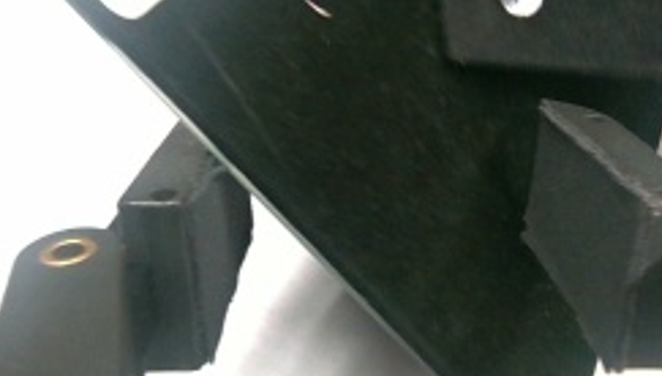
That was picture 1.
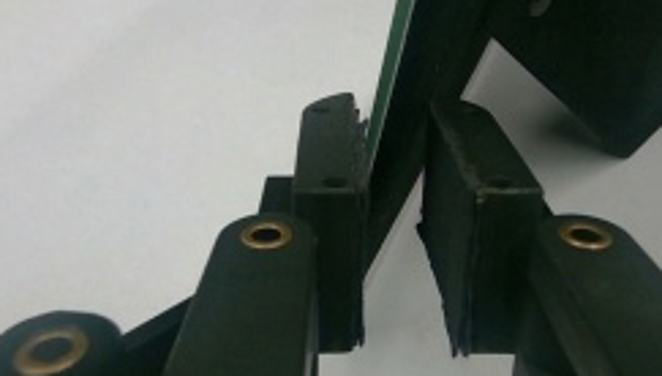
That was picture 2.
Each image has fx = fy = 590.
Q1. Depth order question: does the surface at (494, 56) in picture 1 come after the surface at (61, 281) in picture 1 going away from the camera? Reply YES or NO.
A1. YES

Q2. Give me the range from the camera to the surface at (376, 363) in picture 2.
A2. 16.9 centimetres

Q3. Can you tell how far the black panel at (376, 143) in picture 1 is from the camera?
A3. 9.2 centimetres

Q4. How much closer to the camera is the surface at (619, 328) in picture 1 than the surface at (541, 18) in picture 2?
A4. 7.8 centimetres

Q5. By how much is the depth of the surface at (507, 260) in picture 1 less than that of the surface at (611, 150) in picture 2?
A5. 9.4 centimetres

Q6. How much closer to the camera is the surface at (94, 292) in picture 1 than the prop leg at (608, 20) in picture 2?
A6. 9.8 centimetres

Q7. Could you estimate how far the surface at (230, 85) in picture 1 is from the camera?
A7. 8.2 centimetres

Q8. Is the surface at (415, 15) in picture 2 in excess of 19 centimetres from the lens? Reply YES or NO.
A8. NO

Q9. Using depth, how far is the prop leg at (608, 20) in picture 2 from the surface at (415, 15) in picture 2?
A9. 9.2 centimetres

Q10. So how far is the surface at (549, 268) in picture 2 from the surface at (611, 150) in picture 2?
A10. 14.5 centimetres

